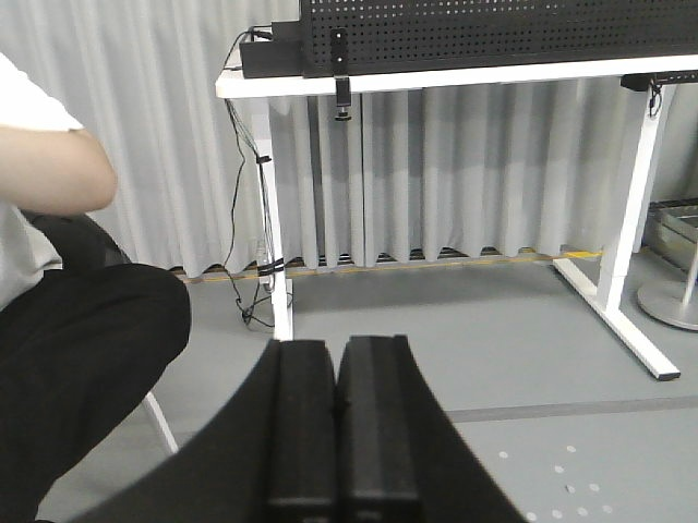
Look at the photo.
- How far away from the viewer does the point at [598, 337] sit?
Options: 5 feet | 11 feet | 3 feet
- 5 feet
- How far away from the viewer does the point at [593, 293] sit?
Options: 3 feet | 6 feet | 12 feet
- 6 feet
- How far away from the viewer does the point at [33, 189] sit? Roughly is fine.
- 2 feet
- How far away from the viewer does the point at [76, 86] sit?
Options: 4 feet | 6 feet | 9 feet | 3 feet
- 6 feet
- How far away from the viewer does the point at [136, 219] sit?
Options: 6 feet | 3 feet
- 6 feet
